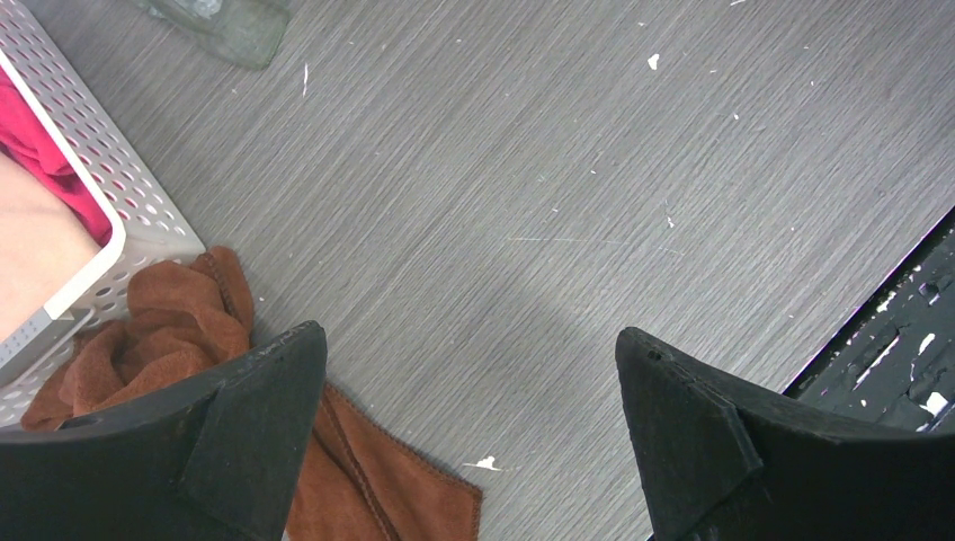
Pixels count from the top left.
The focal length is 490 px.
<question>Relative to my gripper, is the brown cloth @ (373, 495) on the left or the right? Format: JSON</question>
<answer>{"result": "left"}</answer>
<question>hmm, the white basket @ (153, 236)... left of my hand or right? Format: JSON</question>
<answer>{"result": "left"}</answer>
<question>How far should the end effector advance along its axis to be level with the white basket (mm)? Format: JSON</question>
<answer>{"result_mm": 124}</answer>
